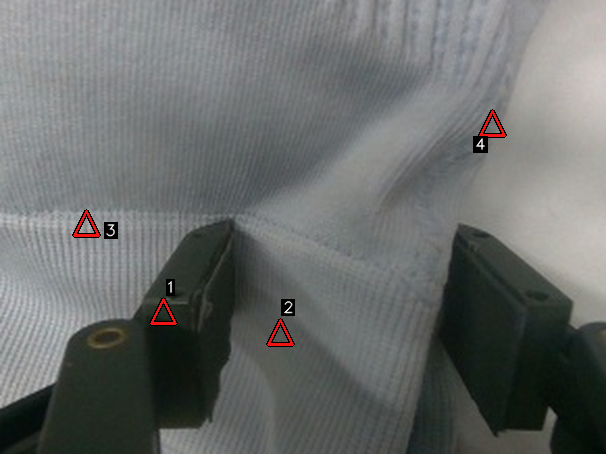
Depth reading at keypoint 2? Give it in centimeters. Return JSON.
{"answer_cm": 9.8}
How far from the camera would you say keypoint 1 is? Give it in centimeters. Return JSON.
{"answer_cm": 7.0}
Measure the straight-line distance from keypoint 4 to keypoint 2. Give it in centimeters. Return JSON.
{"answer_cm": 6.4}
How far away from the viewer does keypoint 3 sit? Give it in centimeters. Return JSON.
{"answer_cm": 11.2}
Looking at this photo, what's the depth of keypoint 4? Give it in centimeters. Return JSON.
{"answer_cm": 9.8}
